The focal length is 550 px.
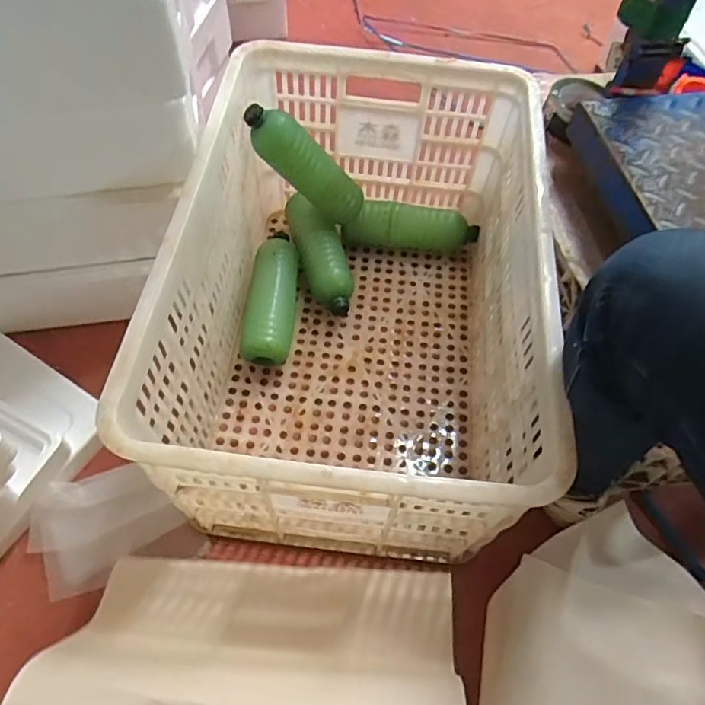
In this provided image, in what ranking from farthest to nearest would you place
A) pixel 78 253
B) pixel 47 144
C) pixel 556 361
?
1. pixel 78 253
2. pixel 47 144
3. pixel 556 361

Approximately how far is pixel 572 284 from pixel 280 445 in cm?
46.4

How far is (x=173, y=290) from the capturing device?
0.577m

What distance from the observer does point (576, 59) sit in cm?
136.0

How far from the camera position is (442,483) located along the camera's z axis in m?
0.453

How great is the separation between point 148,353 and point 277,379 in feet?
1.035

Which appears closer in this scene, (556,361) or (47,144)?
(556,361)

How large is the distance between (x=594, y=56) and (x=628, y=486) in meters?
1.140

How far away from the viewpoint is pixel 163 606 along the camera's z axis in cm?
62.2

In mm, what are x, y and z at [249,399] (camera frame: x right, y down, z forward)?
(-153, 69, 814)

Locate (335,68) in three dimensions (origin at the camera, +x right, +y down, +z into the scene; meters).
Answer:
(-0.023, -0.387, 0.749)

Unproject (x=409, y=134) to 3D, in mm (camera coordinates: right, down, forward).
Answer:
(87, -331, 834)

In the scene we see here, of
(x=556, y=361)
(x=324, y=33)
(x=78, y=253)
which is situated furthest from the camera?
(x=324, y=33)

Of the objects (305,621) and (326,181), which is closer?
(305,621)

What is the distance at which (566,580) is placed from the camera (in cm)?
69.9

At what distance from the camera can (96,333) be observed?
2.753 ft

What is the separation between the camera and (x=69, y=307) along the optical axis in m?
0.821

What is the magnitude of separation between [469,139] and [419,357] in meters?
0.343

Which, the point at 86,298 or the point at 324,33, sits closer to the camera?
the point at 86,298

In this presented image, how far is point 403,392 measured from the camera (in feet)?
2.738

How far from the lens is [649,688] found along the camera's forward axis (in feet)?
2.090

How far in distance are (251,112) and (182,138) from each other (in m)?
0.123

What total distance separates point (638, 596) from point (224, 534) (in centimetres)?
52.7
